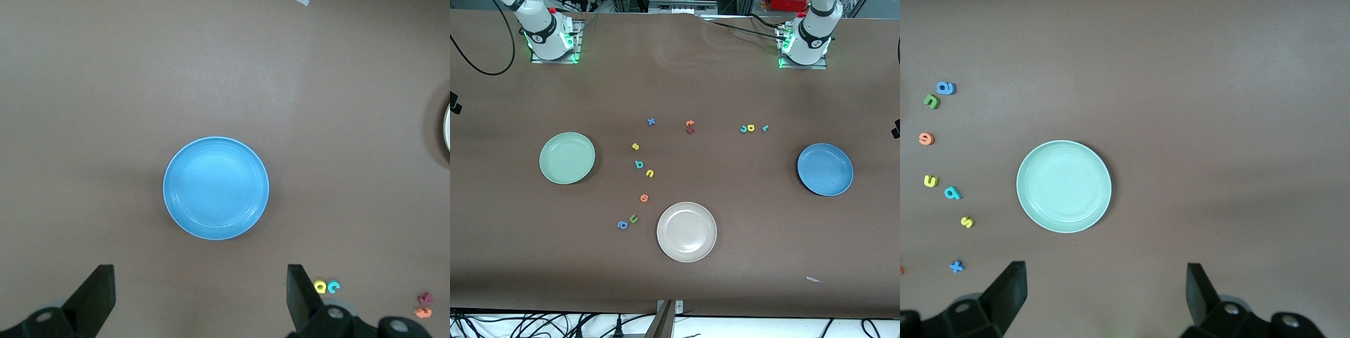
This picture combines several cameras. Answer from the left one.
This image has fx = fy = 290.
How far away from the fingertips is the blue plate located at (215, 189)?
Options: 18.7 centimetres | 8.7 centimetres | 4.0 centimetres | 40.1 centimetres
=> 40.1 centimetres
